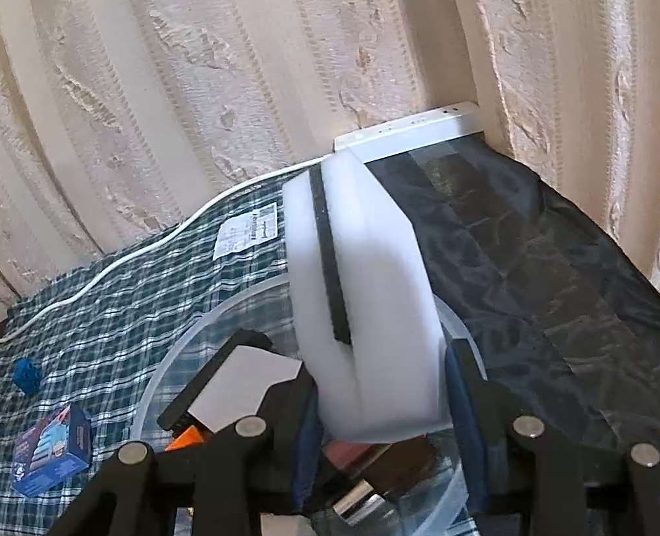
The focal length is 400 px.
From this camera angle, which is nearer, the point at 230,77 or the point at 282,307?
the point at 282,307

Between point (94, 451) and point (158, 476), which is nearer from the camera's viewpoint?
point (158, 476)

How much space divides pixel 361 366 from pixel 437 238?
0.249 m

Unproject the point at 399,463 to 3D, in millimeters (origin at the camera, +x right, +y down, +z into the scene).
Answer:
(32, 98, 183)

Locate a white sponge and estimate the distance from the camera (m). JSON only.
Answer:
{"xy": [370, 299], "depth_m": 0.104}

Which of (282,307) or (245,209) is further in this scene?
(245,209)

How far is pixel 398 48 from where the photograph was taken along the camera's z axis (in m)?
0.430

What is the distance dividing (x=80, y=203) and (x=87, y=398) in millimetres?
292

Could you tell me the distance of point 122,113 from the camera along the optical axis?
421 mm

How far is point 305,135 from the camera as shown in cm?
49.0

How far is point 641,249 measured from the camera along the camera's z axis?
58.2 cm

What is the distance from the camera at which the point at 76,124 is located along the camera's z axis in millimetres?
422

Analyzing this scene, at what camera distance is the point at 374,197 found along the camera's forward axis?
0.382ft

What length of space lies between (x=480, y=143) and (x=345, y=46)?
0.641 ft

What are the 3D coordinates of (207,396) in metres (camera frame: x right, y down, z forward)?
(-0.080, 0.082, 0.242)

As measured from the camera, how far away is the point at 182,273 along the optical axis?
432 mm

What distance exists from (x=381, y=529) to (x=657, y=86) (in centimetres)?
62.2

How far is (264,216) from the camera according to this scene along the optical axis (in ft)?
1.530
